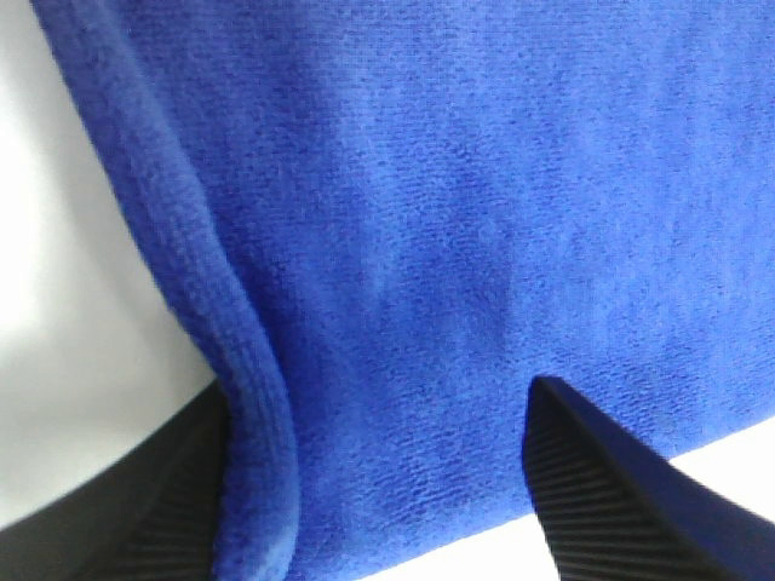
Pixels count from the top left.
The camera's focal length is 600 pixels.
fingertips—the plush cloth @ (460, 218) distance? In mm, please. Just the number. 48
